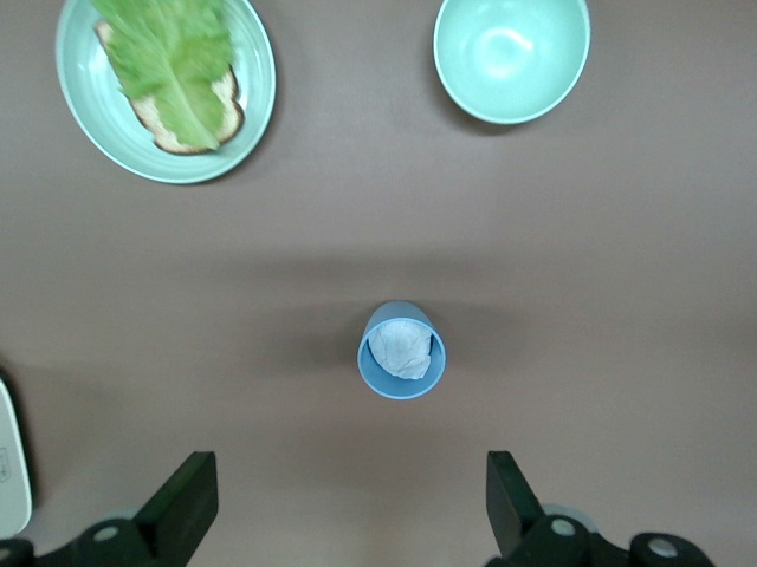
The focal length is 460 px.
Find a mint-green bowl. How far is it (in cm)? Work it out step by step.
Pixel: (512, 53)
Edges: (434, 62), (586, 62)
Size in the image = 586 − 434 = 152 px
Physical size ≈ 13.1 cm
Depth = focal length × physical size ÷ size in the image = 460 × 13.1 ÷ 152 = 39.6 cm
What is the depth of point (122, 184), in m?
0.471
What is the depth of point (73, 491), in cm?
56.2
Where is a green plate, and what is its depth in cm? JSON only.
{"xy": [85, 125], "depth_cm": 43.5}
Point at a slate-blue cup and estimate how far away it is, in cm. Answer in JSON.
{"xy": [402, 351], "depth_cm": 46.0}
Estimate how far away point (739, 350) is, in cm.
52.4
